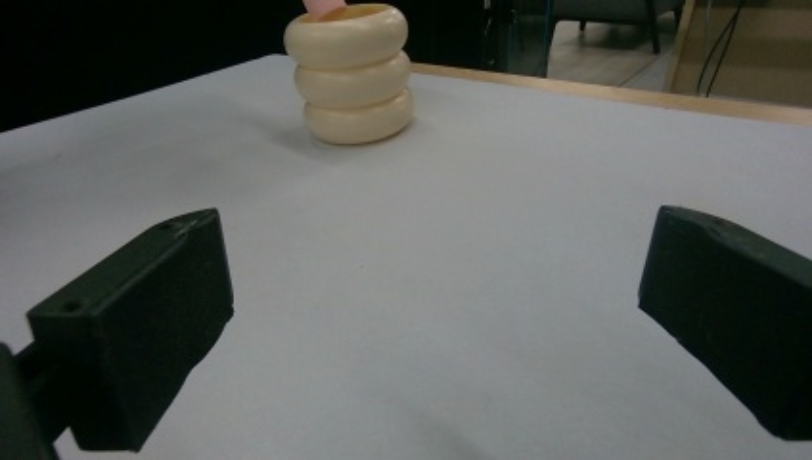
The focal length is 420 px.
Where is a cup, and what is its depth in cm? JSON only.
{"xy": [353, 75], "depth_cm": 32.8}
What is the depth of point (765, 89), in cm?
118.5
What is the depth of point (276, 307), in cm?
21.1
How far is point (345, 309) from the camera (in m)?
0.21
